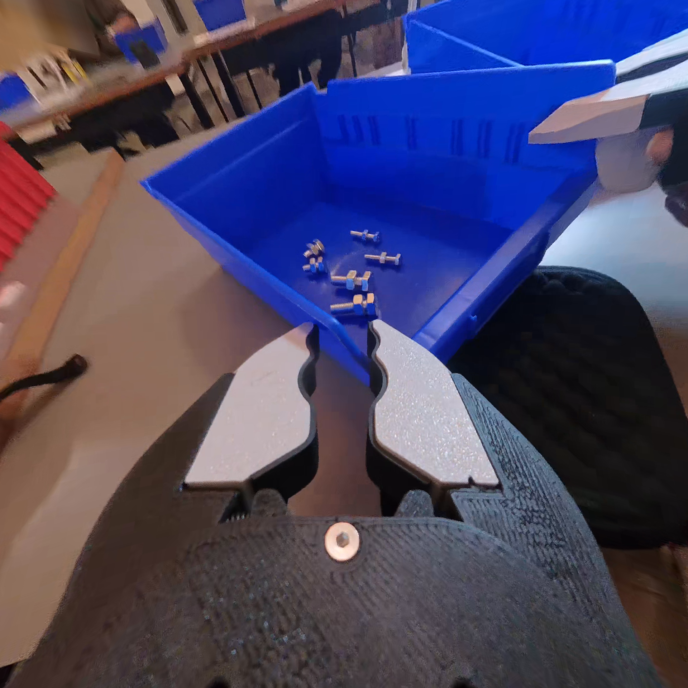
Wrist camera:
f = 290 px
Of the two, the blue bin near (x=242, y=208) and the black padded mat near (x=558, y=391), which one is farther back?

blue bin

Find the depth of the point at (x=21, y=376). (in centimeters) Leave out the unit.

28.7

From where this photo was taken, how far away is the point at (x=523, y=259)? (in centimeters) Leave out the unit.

15.8

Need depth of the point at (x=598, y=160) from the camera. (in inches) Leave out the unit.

6.8

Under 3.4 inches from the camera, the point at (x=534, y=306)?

no

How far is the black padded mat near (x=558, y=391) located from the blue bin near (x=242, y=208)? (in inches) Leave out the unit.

12.8

